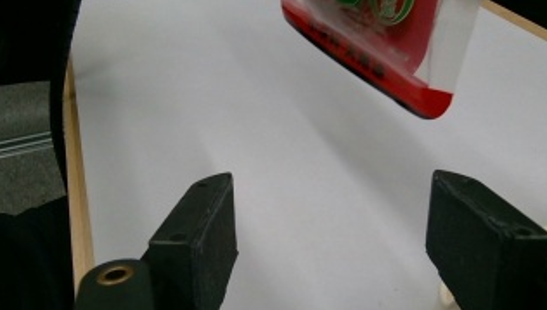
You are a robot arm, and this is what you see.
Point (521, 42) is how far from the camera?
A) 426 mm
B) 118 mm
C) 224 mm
A
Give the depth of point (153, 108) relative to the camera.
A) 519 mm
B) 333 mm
B
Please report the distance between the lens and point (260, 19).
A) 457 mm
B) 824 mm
A
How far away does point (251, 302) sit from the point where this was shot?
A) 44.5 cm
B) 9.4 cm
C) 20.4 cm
C
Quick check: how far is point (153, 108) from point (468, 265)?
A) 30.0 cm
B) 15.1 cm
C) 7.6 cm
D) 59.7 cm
A
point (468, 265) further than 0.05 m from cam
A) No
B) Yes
B
